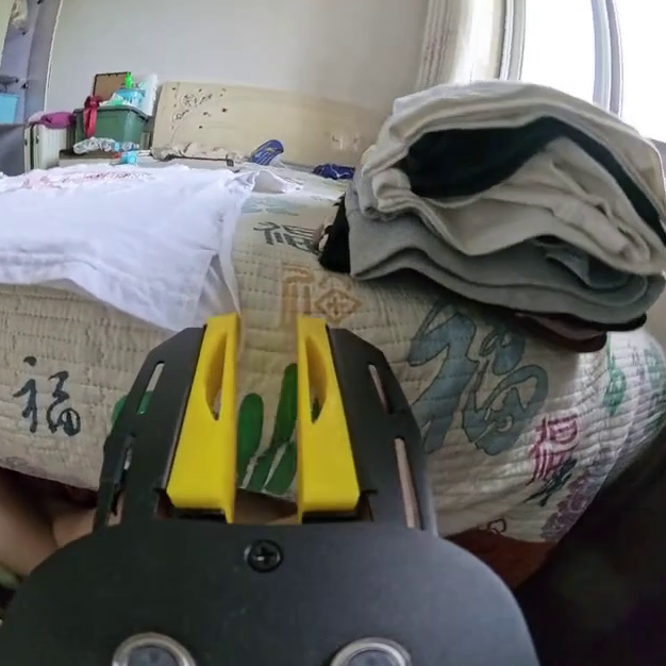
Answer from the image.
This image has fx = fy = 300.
When you look at this picture and think about how far things are from the camera, which would you say is nearer, the surface at (37, 104) or the surface at (80, 419)?
=> the surface at (80, 419)
Of the two, the surface at (337, 121) and the surface at (333, 248), which is closest to the camera?
=> the surface at (333, 248)
What's the range from the camera to the surface at (278, 328)? Don't use digits.
=> twenty-three centimetres
Does the surface at (511, 297) appear closer to the camera than the surface at (111, 238) in this picture? True or false?
=> false
